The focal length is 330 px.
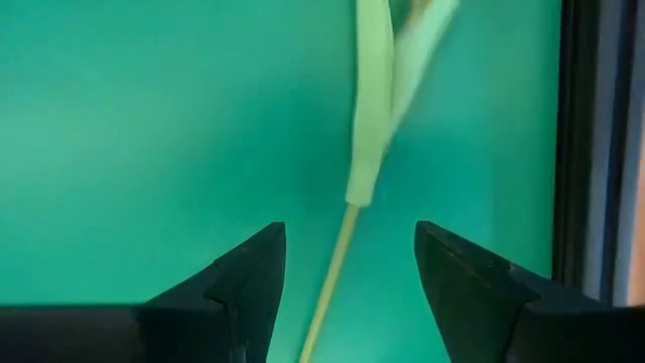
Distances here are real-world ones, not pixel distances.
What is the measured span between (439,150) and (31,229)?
17.9cm

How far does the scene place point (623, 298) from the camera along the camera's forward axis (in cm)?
13.9

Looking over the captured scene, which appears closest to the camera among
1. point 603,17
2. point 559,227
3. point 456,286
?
point 456,286

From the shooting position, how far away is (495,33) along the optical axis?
127mm

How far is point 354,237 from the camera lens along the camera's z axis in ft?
0.478

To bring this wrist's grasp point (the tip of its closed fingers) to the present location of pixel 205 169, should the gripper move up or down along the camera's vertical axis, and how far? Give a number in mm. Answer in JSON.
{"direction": "up", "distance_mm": 23}

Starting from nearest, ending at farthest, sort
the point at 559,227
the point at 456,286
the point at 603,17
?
the point at 456,286 → the point at 603,17 → the point at 559,227

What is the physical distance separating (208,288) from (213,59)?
0.095 metres

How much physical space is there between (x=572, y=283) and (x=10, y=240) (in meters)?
0.249

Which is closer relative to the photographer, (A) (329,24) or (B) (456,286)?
(B) (456,286)

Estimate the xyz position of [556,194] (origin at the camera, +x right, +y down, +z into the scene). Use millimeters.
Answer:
(104, 6, 142)

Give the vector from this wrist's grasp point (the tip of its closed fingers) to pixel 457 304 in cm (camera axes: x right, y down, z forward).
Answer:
(2.3, 1.2, -2.9)

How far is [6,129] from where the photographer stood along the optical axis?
12.9 cm

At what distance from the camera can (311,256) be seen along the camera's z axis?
0.148 meters

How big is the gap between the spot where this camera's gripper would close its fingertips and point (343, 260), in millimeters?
44

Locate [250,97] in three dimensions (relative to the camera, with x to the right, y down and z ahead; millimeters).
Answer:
(-29, -33, 130)

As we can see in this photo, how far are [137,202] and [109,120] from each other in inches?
1.39

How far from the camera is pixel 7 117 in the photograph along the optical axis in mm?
128

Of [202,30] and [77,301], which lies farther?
[77,301]

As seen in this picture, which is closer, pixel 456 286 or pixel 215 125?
pixel 456 286

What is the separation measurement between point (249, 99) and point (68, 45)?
0.233 ft

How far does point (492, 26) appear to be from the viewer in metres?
0.126

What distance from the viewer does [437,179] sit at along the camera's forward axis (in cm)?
14.0

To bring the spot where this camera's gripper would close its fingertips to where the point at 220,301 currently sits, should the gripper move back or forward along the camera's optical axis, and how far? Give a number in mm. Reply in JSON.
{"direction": "back", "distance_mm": 53}

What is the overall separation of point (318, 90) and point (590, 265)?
0.449ft

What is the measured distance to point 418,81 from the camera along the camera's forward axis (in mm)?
124

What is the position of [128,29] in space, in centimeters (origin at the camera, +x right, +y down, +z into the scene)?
(-7.3, -5.7, 12.2)
